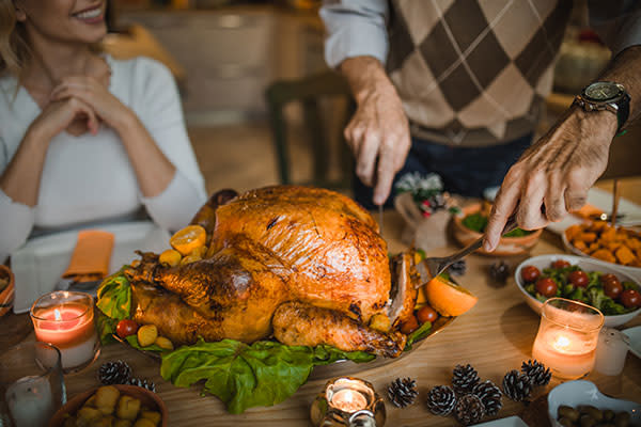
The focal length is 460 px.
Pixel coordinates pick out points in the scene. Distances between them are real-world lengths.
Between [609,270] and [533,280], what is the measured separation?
0.59 ft

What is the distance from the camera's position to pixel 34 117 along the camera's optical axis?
1452 millimetres

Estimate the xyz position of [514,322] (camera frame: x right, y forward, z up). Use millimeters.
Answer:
(431, 1019, -243)

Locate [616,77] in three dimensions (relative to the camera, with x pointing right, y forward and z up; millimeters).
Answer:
(614, 950, 282)

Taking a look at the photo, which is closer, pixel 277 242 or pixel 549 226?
pixel 277 242

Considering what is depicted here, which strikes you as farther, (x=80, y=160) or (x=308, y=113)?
(x=308, y=113)

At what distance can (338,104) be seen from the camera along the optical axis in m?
4.12

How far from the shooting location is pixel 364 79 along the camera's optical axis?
129 cm

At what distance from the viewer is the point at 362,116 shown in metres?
1.16

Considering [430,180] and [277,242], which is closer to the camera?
[277,242]

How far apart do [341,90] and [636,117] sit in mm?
1868

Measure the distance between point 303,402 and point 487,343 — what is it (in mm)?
411

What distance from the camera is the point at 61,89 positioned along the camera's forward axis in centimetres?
135

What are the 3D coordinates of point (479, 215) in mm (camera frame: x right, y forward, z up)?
(467, 1351, -5)

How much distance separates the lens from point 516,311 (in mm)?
1060

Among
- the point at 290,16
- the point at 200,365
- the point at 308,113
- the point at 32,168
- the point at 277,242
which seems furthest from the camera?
the point at 290,16

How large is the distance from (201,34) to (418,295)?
5723 mm

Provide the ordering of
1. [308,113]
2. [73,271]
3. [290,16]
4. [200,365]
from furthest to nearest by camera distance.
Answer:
[290,16] > [308,113] > [73,271] > [200,365]

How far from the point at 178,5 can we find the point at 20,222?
553 centimetres

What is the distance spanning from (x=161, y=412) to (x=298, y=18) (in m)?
5.37

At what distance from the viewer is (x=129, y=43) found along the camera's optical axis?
12.7ft

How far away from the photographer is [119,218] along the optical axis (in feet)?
5.36

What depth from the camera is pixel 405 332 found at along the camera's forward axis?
922mm
